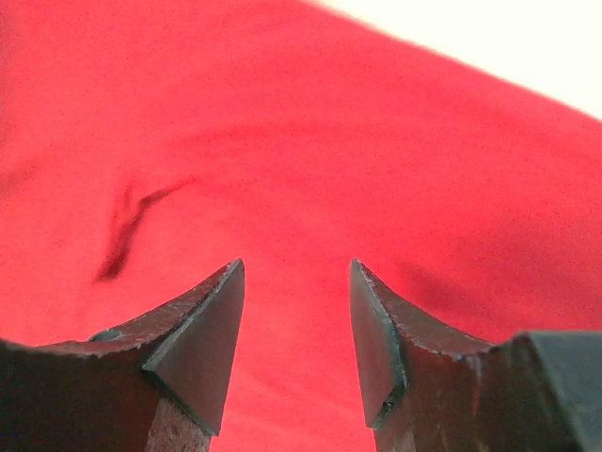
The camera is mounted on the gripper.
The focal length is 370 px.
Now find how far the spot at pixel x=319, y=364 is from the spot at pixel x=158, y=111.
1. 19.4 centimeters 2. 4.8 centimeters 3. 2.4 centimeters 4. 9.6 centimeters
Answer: 1
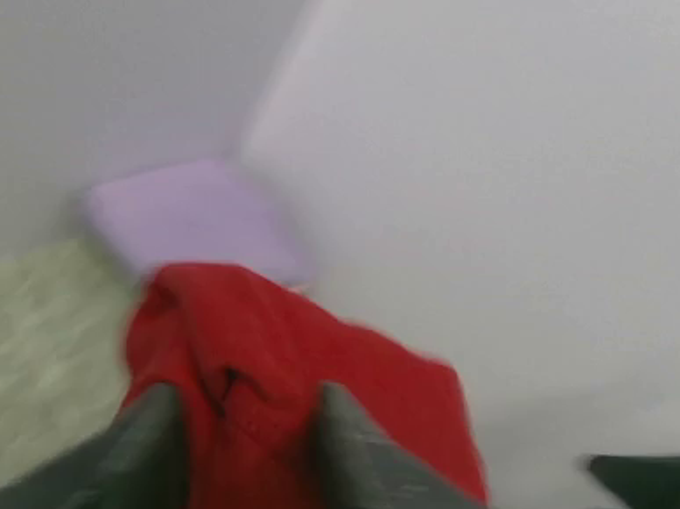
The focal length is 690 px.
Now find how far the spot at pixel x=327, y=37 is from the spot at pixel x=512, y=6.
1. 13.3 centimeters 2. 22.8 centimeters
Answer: 2
